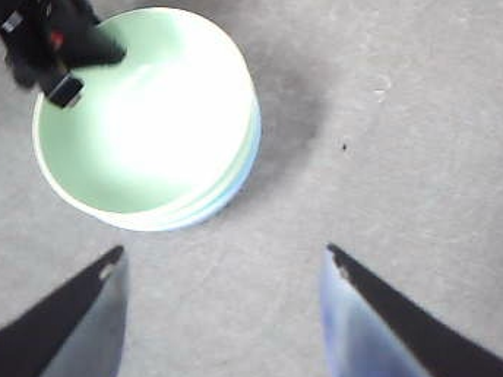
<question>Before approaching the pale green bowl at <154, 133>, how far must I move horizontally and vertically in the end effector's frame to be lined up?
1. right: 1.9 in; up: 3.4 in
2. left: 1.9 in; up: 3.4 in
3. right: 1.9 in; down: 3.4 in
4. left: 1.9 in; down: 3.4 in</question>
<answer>4</answer>
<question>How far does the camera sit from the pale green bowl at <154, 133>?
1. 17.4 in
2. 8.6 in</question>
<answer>1</answer>
